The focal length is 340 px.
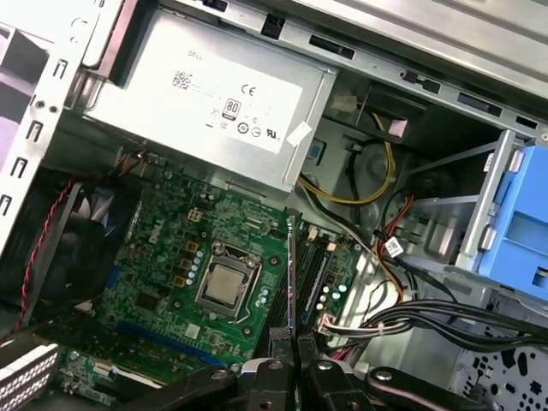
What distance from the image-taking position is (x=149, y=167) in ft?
1.082

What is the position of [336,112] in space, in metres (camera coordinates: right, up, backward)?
(0.062, 0.092, -0.325)

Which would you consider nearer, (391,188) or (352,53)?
(352,53)

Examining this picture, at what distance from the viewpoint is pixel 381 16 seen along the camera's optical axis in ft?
0.605

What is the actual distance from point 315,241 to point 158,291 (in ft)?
0.531

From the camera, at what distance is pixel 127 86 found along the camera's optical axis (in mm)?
202

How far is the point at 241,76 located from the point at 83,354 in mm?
243

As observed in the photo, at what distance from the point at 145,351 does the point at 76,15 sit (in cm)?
26.0

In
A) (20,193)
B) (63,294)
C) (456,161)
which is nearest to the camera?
(20,193)

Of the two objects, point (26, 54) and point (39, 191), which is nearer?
point (39, 191)

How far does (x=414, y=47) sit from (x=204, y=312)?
0.286 m

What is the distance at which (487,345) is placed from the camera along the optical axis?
0.233 m

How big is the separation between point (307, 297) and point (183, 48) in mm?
240

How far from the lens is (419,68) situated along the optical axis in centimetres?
19.2

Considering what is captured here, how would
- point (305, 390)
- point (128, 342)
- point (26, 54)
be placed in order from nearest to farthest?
point (305, 390) → point (128, 342) → point (26, 54)

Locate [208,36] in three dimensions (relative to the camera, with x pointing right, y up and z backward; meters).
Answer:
(-0.038, 0.104, -0.203)

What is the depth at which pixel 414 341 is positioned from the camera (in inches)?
14.12

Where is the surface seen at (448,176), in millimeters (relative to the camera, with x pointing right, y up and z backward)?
(138, 25, -266)

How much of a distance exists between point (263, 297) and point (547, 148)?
25.3cm

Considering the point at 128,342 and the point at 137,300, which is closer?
the point at 128,342

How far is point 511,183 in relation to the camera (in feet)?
0.648

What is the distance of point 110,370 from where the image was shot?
0.881 feet

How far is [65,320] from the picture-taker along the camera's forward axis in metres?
0.301
